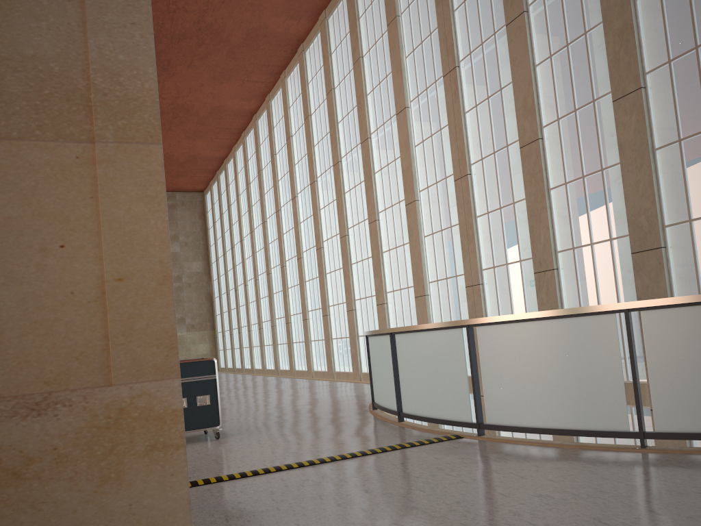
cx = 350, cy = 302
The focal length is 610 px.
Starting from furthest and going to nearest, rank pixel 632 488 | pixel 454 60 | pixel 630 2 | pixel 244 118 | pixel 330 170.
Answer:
pixel 244 118, pixel 330 170, pixel 454 60, pixel 630 2, pixel 632 488

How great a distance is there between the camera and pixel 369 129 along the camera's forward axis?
2549cm

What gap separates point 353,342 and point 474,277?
10.2 m

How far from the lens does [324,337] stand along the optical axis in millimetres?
31639

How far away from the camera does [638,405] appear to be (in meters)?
7.23

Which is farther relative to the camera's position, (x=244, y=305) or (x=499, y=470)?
(x=244, y=305)

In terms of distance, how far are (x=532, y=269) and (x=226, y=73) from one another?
81.0 ft

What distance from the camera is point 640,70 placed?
43.1ft

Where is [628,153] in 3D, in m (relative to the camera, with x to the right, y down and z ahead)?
(6.20, -3.33, 13.53)

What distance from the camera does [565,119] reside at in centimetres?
1540

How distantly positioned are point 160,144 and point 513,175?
1377 centimetres

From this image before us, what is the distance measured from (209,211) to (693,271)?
51173mm

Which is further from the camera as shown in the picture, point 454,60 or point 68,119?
point 454,60

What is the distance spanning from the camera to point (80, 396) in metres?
4.92

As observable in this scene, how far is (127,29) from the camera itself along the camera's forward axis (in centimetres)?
534

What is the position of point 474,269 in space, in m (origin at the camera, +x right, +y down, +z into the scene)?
(3.92, -1.05, 19.12)

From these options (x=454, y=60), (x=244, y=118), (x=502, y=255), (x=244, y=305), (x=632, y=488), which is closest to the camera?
(x=632, y=488)

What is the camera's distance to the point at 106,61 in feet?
17.2

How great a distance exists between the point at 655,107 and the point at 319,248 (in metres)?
20.3

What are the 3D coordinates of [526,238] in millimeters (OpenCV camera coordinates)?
(4951, -1817, 17013)

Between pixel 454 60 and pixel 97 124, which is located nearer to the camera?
pixel 97 124

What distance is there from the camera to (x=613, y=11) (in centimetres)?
1366

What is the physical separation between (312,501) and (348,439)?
368 cm
